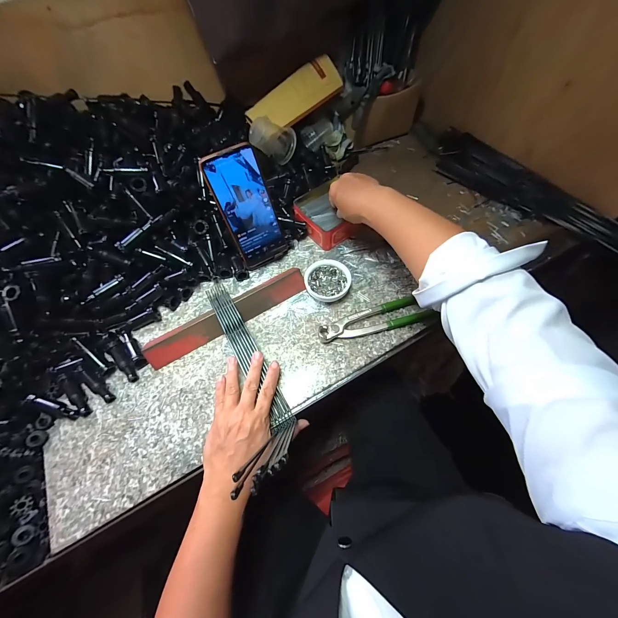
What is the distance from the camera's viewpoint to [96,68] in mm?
440

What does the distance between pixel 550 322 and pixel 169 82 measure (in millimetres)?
691

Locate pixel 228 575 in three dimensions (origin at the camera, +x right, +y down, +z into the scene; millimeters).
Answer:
(-81, 270, 268)

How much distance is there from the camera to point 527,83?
19.84 inches

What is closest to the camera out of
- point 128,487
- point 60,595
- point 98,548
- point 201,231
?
point 128,487

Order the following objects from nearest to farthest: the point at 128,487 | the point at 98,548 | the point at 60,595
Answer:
the point at 128,487 → the point at 60,595 → the point at 98,548

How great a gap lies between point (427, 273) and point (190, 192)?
1.322 feet

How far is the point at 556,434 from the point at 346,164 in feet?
2.015

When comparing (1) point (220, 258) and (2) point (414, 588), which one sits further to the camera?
(1) point (220, 258)

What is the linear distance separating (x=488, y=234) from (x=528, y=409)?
0.427 metres

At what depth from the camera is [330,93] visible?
0.560 meters

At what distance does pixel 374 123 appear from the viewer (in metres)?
0.630

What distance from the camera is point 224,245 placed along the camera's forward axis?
1.508 ft

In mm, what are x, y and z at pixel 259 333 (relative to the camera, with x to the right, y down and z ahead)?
(-78, 38, 411)

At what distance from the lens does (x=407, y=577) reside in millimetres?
202

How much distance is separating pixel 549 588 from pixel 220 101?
0.785m

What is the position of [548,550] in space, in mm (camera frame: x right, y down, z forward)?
(146, 147, 162)

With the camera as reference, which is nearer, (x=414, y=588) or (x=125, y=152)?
(x=414, y=588)

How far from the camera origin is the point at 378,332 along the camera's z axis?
0.401 meters

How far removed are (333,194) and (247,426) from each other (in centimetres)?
35.1

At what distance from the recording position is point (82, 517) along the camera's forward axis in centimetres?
31.3

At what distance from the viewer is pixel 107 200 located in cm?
41.9

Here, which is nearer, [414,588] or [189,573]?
[414,588]
